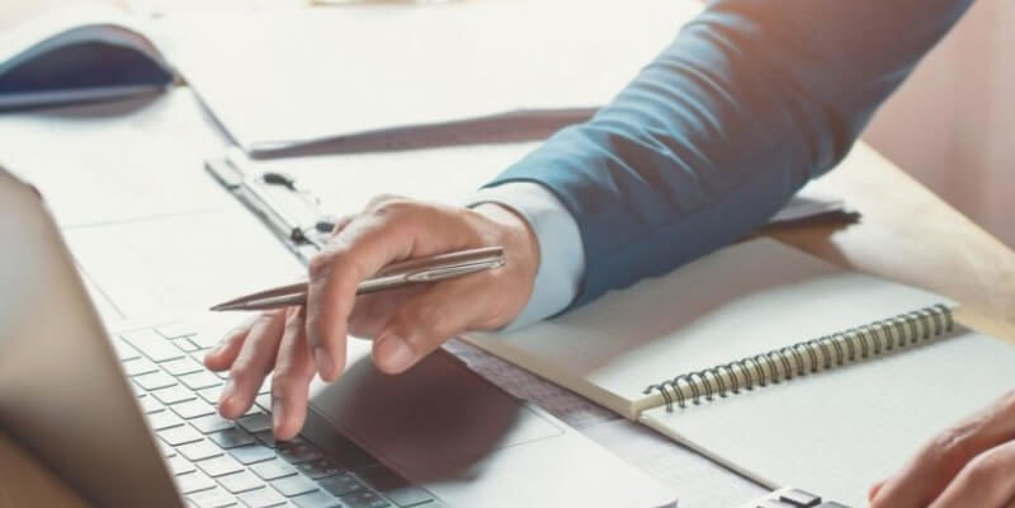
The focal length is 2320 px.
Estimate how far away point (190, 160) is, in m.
1.35
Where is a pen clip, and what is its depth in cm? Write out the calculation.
Location: (453, 271)
Edge pixels: (406, 278), (503, 262)
Size in pixels = sqrt((503 - 406)^2 + (278 - 262)^2) = 98 px
True size: about 4.4 cm
Depth = focal length * true size / size in pixels = 2320 * 4.4 / 98 = 104.2 cm
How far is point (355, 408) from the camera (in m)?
0.98
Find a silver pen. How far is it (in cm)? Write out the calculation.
Location: (383, 277)
Edge pixels: (213, 310), (503, 257)
Size in pixels = sqrt((503 - 213)^2 + (310 - 257)^2) = 295 px
True size: about 13.0 cm
Depth = focal length * true size / size in pixels = 2320 * 13.0 / 295 = 102.2 cm
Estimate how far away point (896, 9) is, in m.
1.26
